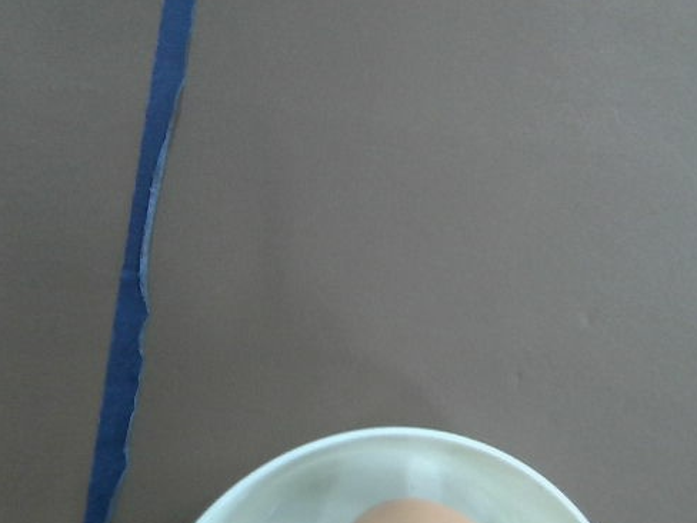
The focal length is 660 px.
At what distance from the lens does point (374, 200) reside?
0.212 metres

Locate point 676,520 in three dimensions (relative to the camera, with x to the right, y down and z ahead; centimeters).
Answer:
(10.6, 8.4, 20.8)

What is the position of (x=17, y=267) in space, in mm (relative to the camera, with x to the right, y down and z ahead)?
(-97, 2, 201)

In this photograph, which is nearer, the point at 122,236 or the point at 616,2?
the point at 122,236

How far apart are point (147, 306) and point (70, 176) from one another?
4.6 cm

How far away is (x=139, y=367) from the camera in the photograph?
0.201 metres

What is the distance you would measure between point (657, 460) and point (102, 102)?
20.9 centimetres

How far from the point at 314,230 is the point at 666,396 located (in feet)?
0.416

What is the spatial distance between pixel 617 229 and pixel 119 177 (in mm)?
161

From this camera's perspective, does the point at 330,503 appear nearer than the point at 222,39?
Yes

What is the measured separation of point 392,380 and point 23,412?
0.108 metres

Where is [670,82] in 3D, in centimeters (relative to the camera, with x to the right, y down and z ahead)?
(11.2, -6.2, 22.5)

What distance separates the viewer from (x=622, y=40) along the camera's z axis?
22.5 cm

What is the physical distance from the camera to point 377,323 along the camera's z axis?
0.208m

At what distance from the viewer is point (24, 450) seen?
0.641ft

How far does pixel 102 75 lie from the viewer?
0.210 meters

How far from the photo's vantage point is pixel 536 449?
8.16 inches

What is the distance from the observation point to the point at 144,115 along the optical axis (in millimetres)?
209

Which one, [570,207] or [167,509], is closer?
[167,509]

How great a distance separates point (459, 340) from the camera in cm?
20.9

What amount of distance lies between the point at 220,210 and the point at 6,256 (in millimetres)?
63
